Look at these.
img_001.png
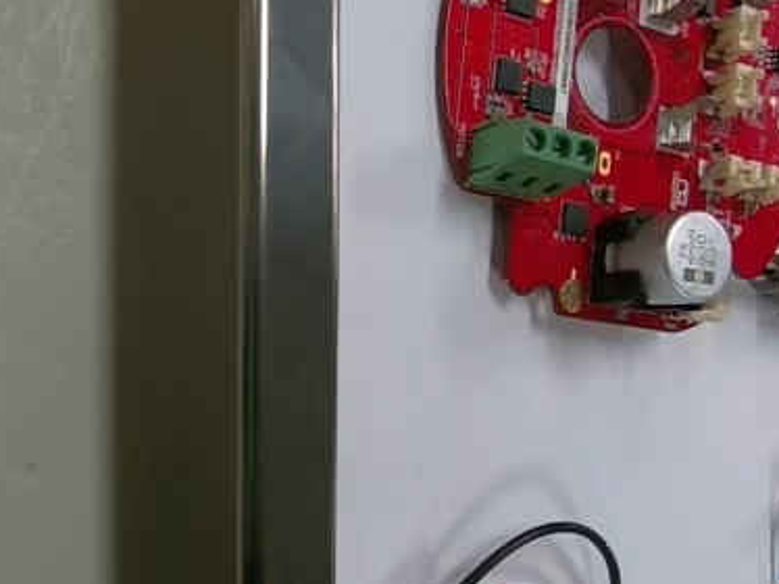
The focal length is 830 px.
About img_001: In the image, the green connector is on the right.
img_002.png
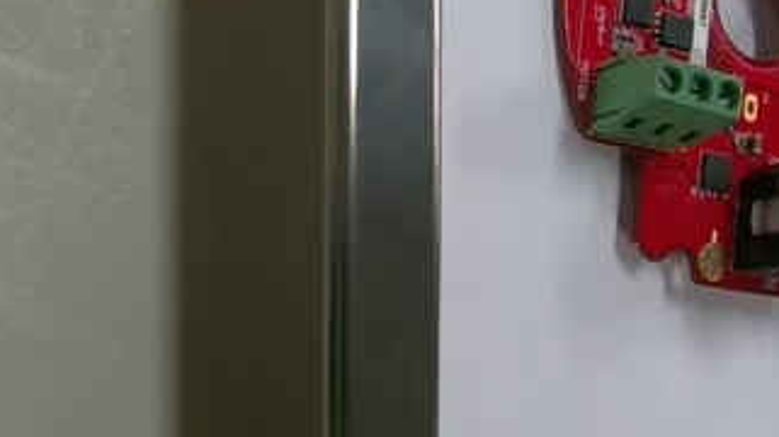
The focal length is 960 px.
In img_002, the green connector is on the right.
